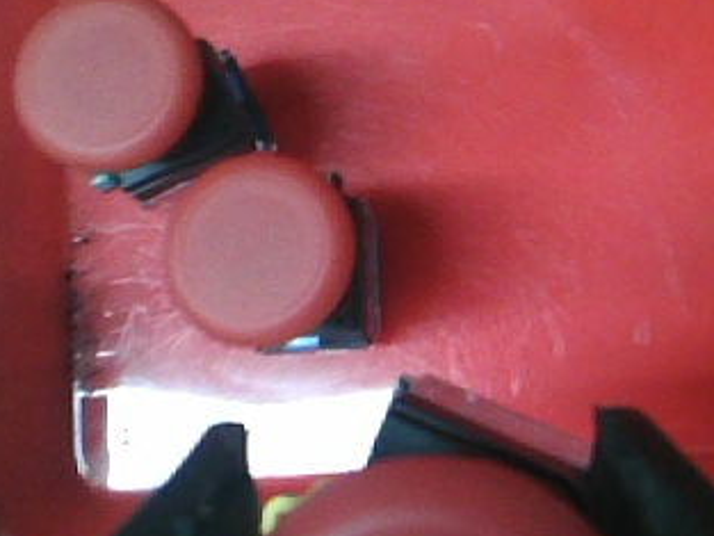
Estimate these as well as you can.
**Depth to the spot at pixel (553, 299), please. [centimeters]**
around 28.7 centimeters

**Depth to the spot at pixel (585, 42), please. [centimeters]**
around 29.3 centimeters

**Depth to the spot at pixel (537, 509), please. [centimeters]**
around 9.3 centimeters

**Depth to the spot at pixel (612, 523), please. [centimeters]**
around 10.2 centimeters

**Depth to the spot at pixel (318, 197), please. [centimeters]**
around 22.3 centimeters

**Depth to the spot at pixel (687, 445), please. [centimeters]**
around 27.7 centimeters

